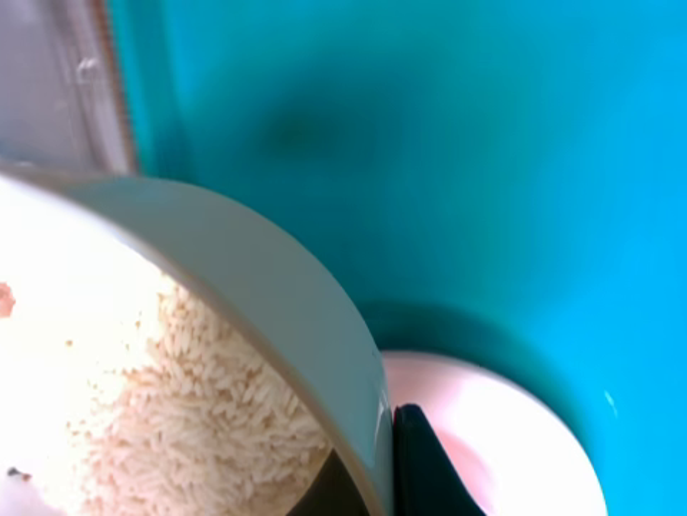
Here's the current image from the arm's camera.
Under 50 centimeters from the camera, the surface at (337, 92)? -> Yes.
How far is the surface at (653, 93) from where the picture was taken? -> 16.7 centimeters.
Find the depth of the surface at (19, 78). -> 22.2 centimeters.
Which is farther from the spot the photo was taken from, the surface at (633, 217) or the surface at (245, 248)? -> The surface at (633, 217).
